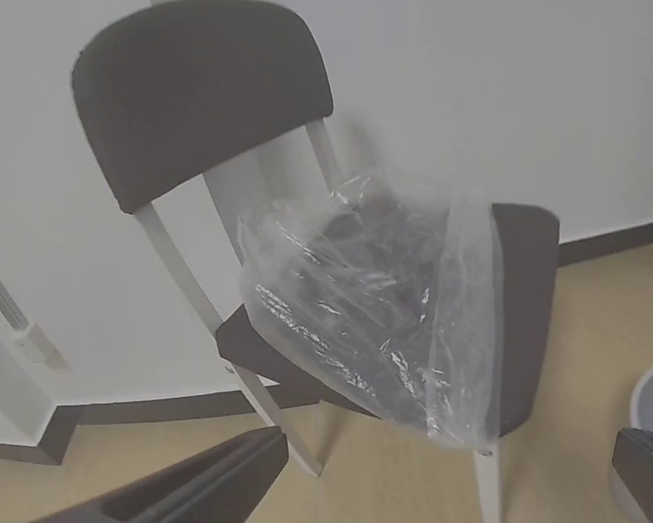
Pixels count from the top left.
<question>Tell me if the point at [387, 88] is nearer to the camera than 400 millimeters.</question>
<answer>no</answer>
<question>What's the distance from my viewpoint to the point at [334, 425]? (Unit: mm)</question>
<answer>788</answer>
<question>Straight-line distance, the point at [220, 175] to the point at [334, 425]? (Unit: mm)</question>
<answer>565</answer>
<question>Could you check which is nearer to the camera, the point at [350, 369] or the point at [378, 164]?</question>
<answer>point at [350, 369]</answer>
<question>Now find how far the point at [350, 369] is from the point at [616, 390]. (Unit: mm)</question>
<answer>683</answer>
<question>The point at [378, 164] is how far from the point at [567, 127]? (Unit: mm)</question>
<answer>482</answer>
